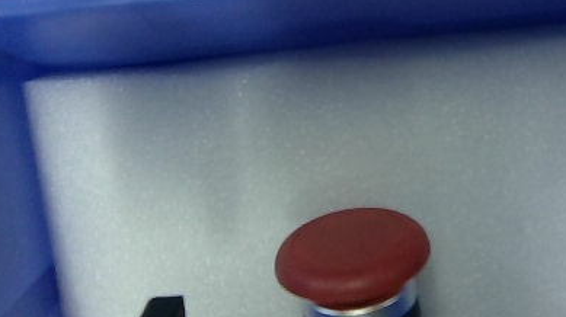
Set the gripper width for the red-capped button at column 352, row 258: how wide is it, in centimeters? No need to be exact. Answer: 4 centimeters
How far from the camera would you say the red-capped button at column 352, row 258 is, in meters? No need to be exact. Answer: 0.16 meters
